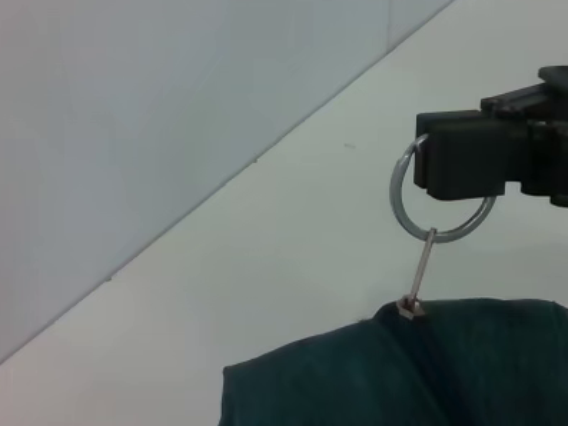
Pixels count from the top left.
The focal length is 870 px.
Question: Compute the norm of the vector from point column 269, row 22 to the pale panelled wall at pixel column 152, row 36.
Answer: 0.10 m.

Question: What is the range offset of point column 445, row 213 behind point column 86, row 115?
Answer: 0.11 m.

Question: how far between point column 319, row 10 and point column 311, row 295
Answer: 0.18 m.

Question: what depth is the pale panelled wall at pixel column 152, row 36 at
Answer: 0.43 m.

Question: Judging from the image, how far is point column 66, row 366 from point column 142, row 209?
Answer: 0.10 m.

